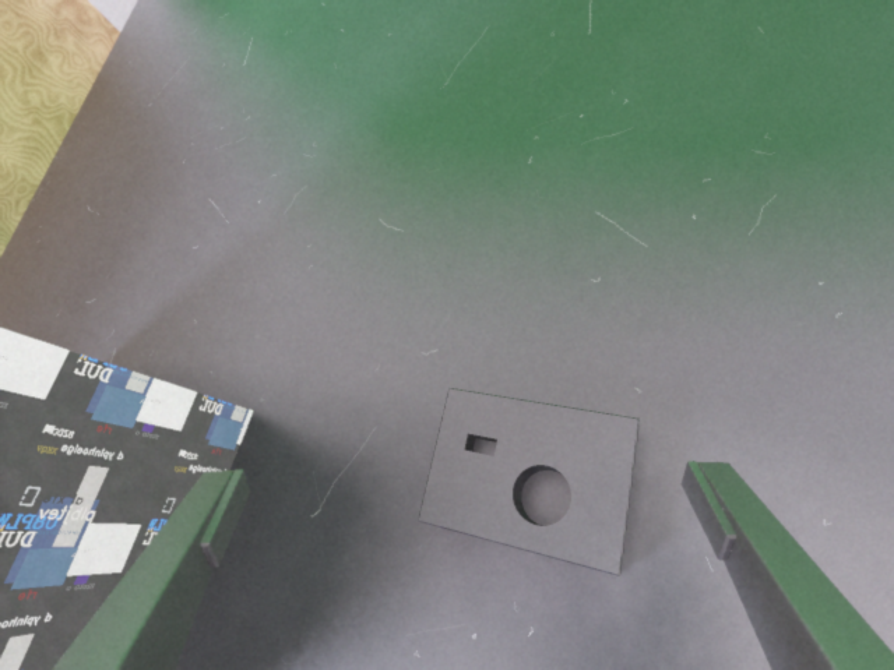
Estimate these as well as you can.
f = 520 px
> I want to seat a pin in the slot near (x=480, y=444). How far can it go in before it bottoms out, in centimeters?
1
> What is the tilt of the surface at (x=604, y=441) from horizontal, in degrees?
0
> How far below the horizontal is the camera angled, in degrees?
62
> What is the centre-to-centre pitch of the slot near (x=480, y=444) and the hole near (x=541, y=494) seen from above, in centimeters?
3
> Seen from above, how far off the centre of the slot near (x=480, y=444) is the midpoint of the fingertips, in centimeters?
3
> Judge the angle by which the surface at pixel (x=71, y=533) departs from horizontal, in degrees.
90
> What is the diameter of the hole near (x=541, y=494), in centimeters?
2
